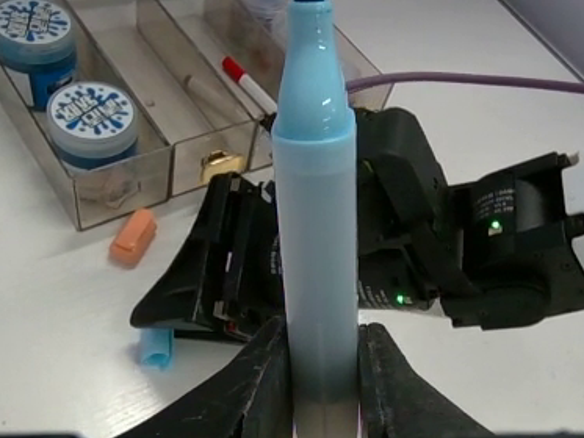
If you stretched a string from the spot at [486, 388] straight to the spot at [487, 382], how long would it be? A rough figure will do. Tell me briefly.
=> A string stretched from the spot at [486, 388] to the spot at [487, 382] would measure 6 mm.
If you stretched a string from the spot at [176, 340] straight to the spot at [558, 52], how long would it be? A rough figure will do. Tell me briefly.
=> A string stretched from the spot at [176, 340] to the spot at [558, 52] would measure 706 mm.
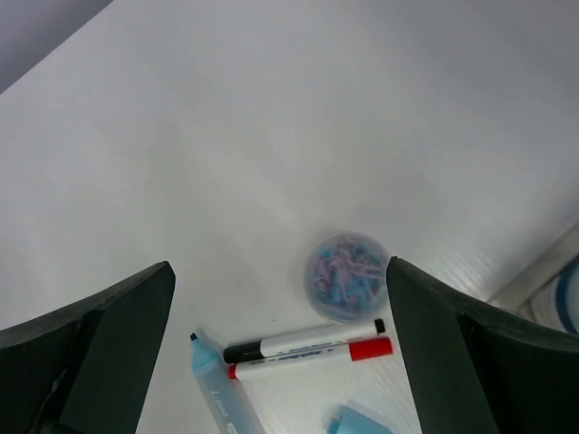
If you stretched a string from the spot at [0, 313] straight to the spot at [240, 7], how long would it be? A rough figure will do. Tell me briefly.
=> A string stretched from the spot at [0, 313] to the spot at [240, 7] would measure 347 mm.
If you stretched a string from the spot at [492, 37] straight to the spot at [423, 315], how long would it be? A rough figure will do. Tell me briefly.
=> A string stretched from the spot at [492, 37] to the spot at [423, 315] would measure 286 mm.
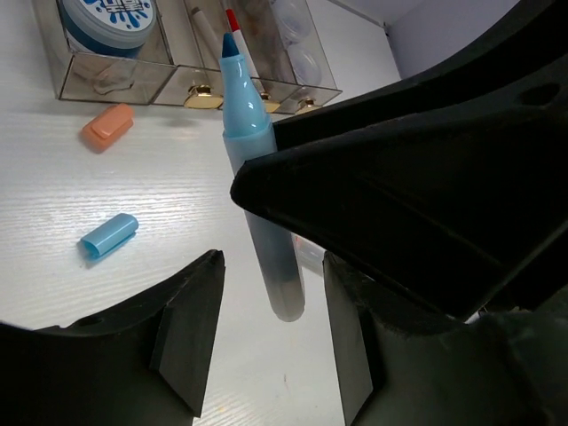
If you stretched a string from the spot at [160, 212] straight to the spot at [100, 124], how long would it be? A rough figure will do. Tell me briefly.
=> A string stretched from the spot at [160, 212] to the spot at [100, 124] would measure 87 mm.
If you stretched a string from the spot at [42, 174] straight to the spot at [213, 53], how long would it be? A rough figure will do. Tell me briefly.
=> A string stretched from the spot at [42, 174] to the spot at [213, 53] would measure 239 mm.
